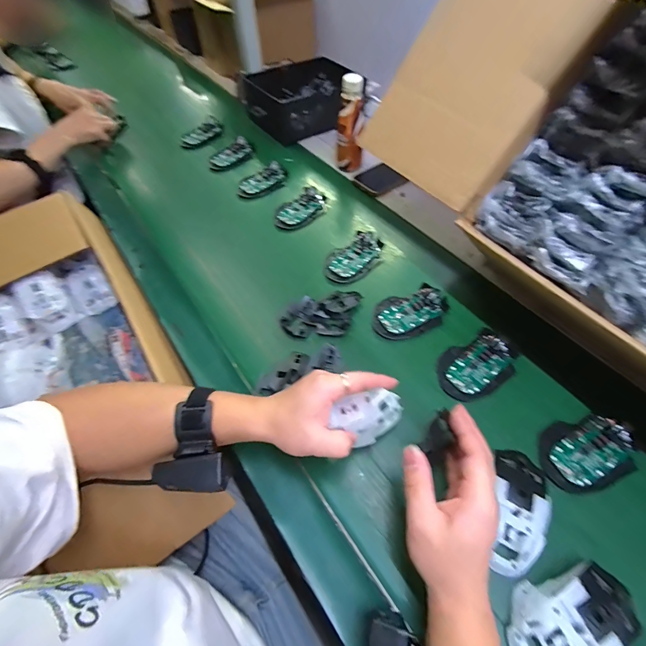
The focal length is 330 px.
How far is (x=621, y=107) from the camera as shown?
0.35 m

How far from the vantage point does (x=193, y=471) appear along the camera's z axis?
320mm

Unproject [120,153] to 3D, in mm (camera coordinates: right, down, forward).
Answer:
(-504, -421, 823)

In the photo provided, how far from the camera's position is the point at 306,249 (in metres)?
0.77

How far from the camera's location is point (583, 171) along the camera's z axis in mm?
364

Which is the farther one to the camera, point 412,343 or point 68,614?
point 412,343

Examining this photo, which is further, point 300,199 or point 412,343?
point 300,199

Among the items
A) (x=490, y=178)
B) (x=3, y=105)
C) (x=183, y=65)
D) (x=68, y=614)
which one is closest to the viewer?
(x=68, y=614)

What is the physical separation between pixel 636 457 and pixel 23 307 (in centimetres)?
85.2

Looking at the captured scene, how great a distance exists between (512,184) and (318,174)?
0.40m

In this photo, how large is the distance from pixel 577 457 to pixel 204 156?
2.848 ft

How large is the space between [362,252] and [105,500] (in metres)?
0.48

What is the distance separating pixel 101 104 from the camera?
0.85m

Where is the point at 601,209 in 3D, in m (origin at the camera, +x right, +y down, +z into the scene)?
(0.298, -0.122, 0.354)

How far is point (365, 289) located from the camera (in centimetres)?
51.7

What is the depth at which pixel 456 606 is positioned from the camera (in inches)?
9.80

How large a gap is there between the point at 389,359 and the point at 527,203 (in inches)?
9.95

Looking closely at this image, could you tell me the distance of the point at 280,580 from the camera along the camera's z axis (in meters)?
0.46

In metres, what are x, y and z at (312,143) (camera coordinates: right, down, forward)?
(-0.026, -0.422, 0.777)

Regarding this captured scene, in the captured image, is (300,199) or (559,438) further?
(300,199)

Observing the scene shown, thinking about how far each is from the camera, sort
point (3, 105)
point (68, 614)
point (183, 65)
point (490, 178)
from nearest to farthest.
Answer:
point (68, 614), point (490, 178), point (3, 105), point (183, 65)

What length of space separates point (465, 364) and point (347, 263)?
0.24 metres

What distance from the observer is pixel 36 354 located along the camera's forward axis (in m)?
0.50
